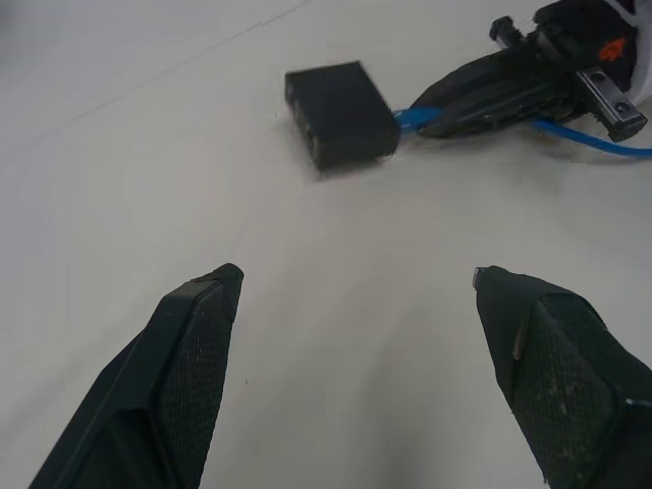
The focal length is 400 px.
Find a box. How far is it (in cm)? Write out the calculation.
Position in the image: (341, 113)
Opposite edges: (299, 130), (380, 94)
Size in pixels = √((380 - 299)² + (130 - 94)²) = 89 px
Actual size ≈ 4.8 cm
Depth = focal length · actual size / size in pixels = 400 · 4.8 / 89 = 21.6 cm
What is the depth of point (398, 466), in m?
0.13
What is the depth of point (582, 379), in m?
0.06
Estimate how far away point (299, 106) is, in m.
0.21
